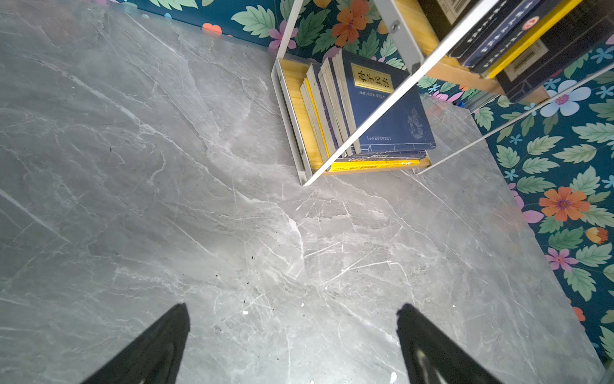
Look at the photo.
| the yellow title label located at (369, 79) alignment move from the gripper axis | right 11.2 centimeters, up 8.8 centimeters |
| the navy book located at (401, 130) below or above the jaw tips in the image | above |
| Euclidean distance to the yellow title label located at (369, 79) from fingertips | 31.5 centimeters |
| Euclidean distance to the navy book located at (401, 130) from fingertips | 31.7 centimeters |
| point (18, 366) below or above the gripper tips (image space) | below |
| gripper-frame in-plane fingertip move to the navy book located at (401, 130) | right 16.7 centimeters, up 2.4 centimeters |
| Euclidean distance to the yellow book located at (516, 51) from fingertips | 25.1 centimeters |
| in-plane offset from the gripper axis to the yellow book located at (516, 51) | right 18.1 centimeters, up 10.6 centimeters |
